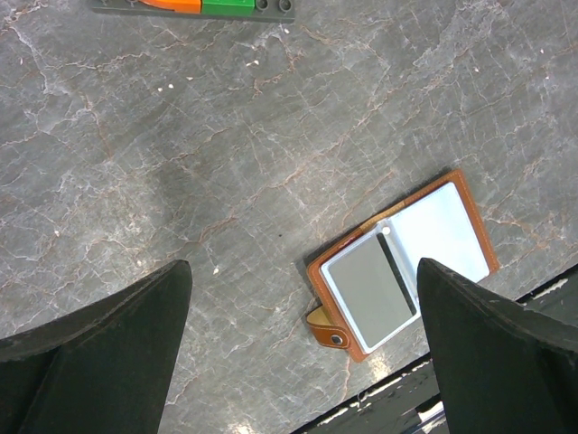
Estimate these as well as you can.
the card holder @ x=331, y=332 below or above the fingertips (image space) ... below
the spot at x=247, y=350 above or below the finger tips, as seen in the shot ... below
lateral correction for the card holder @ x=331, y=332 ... right by 2 cm
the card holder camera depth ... 31 cm
